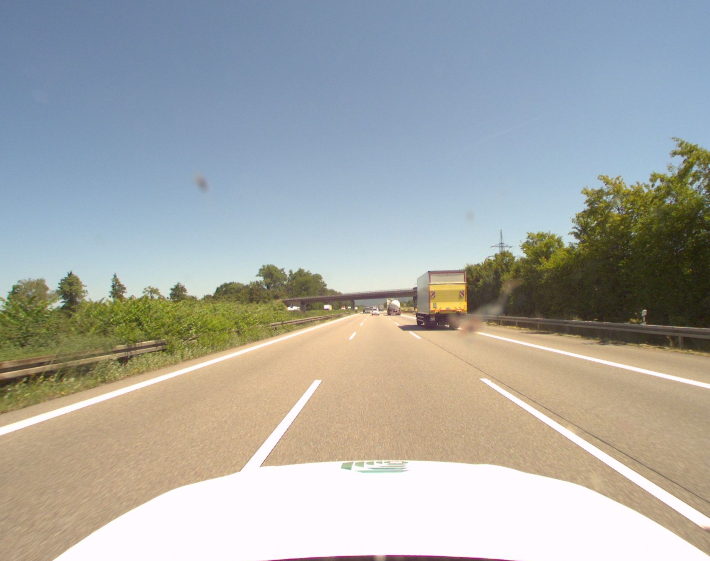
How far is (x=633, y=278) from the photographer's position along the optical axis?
1997 centimetres

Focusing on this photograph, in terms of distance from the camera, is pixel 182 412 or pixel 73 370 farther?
pixel 73 370

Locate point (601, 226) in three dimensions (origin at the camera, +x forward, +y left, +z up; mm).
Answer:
(22020, -13285, 2843)

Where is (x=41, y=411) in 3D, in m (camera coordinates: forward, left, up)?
(6.44, 4.82, -2.00)

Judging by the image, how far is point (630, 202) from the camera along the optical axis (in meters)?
21.4

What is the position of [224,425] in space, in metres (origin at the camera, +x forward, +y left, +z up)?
(5.36, 1.69, -1.88)

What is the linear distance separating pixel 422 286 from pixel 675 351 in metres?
19.3

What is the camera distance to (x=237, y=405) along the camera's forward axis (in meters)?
6.59

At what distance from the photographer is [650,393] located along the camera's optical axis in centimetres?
665

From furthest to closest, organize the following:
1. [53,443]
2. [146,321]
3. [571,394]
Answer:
[146,321], [571,394], [53,443]

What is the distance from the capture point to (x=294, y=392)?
748 cm

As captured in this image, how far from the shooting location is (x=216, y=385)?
836cm

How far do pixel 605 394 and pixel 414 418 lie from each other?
11.9 feet

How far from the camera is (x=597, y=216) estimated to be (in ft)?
74.2

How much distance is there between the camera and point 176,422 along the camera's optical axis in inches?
223

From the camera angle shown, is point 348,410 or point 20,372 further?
point 20,372

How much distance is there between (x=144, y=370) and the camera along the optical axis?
1033 cm

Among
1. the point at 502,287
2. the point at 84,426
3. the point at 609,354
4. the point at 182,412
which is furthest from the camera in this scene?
the point at 502,287

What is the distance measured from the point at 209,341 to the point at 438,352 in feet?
26.6

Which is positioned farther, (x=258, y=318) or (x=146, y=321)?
(x=258, y=318)

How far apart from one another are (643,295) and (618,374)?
13449 mm

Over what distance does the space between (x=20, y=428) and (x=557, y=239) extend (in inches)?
1318

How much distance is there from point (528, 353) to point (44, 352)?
500 inches
